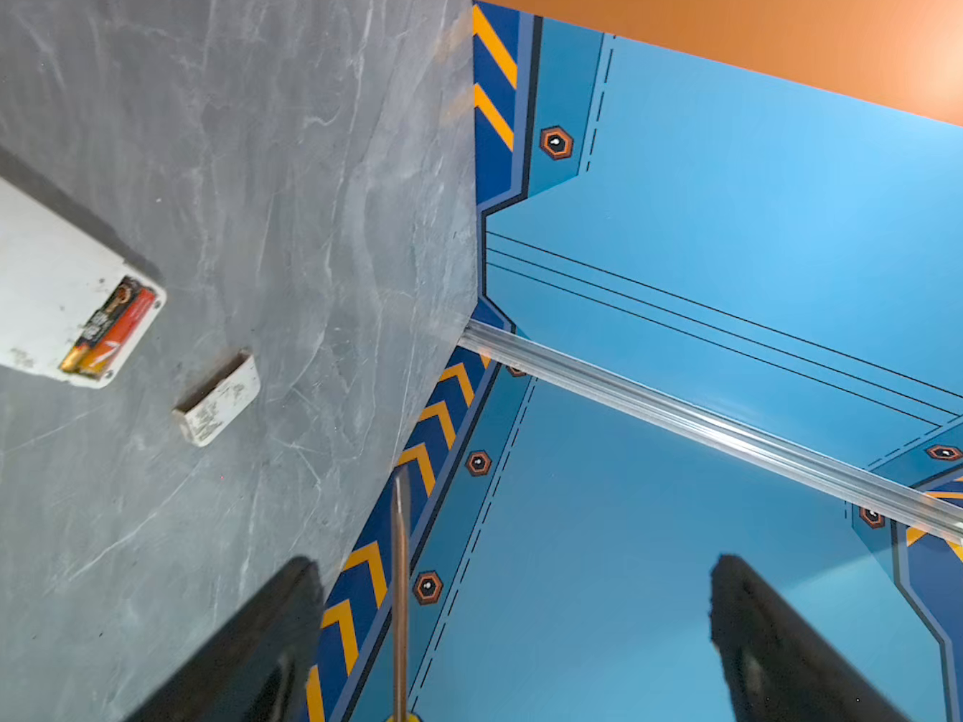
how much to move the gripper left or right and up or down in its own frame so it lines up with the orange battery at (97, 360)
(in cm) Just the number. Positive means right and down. [-19.2, 3.2]
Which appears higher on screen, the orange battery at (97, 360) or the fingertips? the orange battery at (97, 360)
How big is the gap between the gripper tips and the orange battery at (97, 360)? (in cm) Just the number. 23.5
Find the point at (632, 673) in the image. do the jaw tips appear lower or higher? higher
